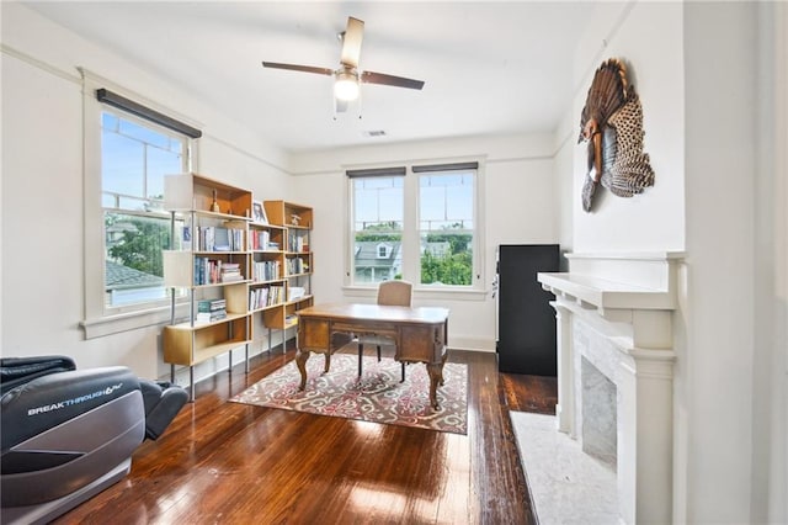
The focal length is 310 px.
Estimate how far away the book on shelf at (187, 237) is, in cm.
275.8
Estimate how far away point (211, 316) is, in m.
2.962
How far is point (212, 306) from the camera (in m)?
3.027
